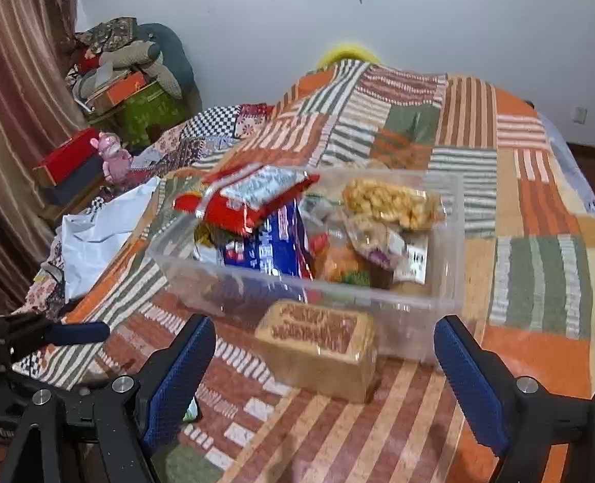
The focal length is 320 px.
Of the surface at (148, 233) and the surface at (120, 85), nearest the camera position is the surface at (148, 233).
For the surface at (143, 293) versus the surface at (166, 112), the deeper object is the surface at (166, 112).
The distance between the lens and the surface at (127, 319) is 30.3 cm.
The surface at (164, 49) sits 139.9 cm from the camera.
